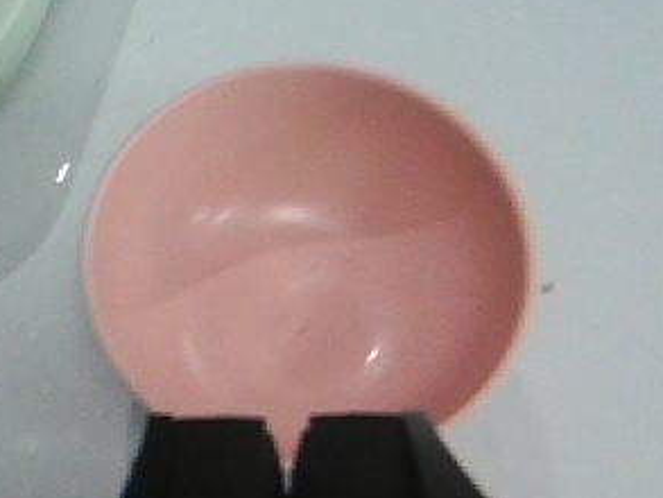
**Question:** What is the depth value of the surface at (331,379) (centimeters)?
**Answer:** It's about 36.3 cm away.

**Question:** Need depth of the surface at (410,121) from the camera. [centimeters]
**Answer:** It's 36.4 cm away.

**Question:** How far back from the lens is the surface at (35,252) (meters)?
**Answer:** About 0.386 m from the camera.

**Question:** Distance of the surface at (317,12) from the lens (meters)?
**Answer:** The surface at (317,12) sits about 0.451 m away.

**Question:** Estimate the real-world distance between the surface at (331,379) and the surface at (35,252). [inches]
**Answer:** About 4.5 in.

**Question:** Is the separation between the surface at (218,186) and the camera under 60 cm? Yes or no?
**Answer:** Yes.

